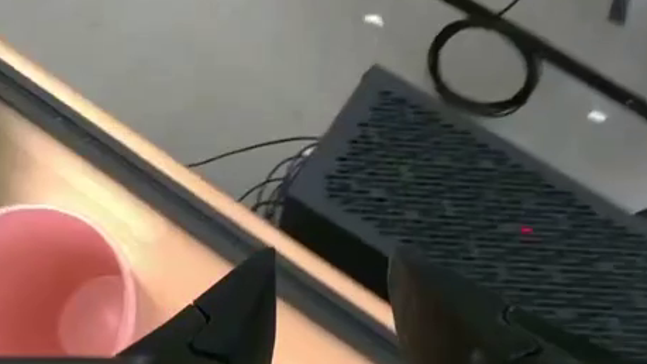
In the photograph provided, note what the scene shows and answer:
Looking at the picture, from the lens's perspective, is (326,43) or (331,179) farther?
(326,43)

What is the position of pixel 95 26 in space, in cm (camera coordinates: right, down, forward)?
(-66.0, -45.0, 127.1)

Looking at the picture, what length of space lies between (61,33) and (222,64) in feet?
1.542

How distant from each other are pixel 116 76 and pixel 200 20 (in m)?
0.296

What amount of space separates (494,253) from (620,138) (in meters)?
1.054

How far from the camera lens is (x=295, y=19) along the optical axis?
136.9 centimetres

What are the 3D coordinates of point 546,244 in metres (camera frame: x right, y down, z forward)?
(0.284, 0.081, 0.608)

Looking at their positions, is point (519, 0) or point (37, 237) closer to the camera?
point (37, 237)

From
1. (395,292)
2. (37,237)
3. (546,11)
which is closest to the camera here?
(395,292)

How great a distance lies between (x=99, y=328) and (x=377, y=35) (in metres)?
1.284

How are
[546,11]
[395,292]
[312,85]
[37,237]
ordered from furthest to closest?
1. [546,11]
2. [312,85]
3. [37,237]
4. [395,292]

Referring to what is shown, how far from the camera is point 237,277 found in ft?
0.280

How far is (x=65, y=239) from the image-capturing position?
0.653 feet

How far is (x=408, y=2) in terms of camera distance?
144.6 cm

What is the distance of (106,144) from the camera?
0.269m

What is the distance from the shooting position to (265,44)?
4.352 feet

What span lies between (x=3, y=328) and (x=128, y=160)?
11.1 cm

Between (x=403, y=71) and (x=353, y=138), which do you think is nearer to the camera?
(x=353, y=138)

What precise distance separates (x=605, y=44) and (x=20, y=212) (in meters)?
1.745

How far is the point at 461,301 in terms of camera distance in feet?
0.254

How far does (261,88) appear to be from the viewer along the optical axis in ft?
4.204

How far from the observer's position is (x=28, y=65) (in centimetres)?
28.3

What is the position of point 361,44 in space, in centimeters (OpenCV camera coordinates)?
(10.9, -40.5, 136.9)
